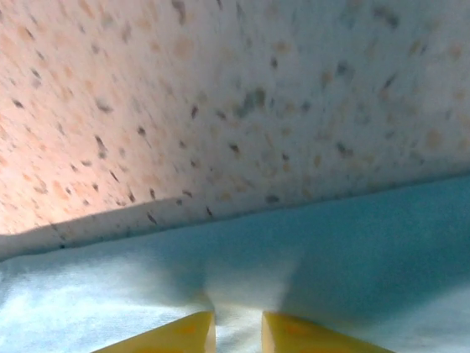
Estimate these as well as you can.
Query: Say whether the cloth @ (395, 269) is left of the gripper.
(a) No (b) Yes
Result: (a) No
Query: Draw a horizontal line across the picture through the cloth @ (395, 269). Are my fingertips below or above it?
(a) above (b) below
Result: (b) below
